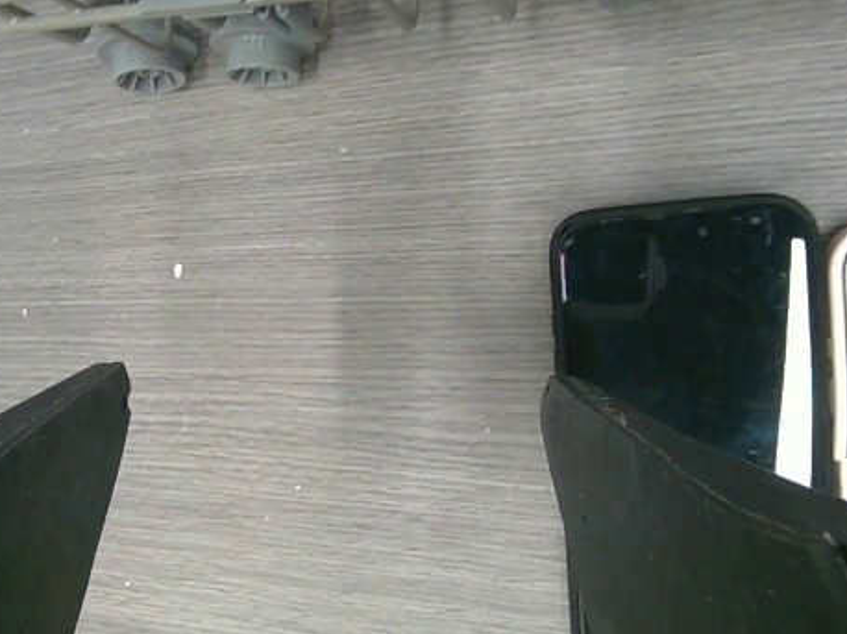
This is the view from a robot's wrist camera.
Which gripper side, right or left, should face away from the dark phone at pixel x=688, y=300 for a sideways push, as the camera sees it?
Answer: left
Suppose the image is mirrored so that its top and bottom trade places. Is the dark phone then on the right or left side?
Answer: right
